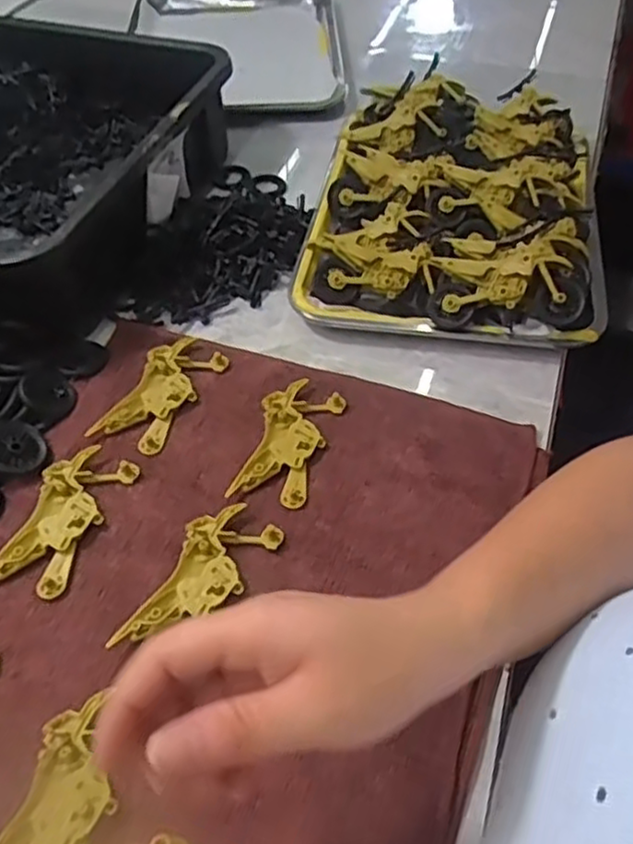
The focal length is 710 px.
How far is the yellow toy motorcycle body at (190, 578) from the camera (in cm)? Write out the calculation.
Endpoints: (243, 503), (131, 642)
Real size ~ 10.6 cm
Size in pixels = sqrt((243 - 131)**2 + (642 - 503)**2) = 179 px
Distance = focal length * real size / size in pixels = 710 * 10.6 / 179 = 42.0 cm
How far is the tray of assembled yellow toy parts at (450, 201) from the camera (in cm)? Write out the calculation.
Endpoints: (293, 275), (602, 275)
Real size ~ 28.7 cm
Size in pixels = 602 - 293 = 309 px
Distance = focal length * real size / size in pixels = 710 * 28.7 / 309 = 65.9 cm
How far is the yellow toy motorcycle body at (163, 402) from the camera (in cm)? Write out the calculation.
Endpoints: (220, 351), (139, 453)
Real size ~ 9.5 cm
Size in pixels = sqrt((220 - 139)**2 + (453 - 351)**2) = 130 px
Distance = focal length * real size / size in pixels = 710 * 9.5 / 130 = 51.9 cm
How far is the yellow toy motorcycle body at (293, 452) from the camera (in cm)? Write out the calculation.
Endpoints: (298, 379), (249, 492)
Real size ~ 8.5 cm
Size in pixels = sqrt((298 - 249)**2 + (492 - 379)**2) = 123 px
Distance = focal length * real size / size in pixels = 710 * 8.5 / 123 = 49.1 cm
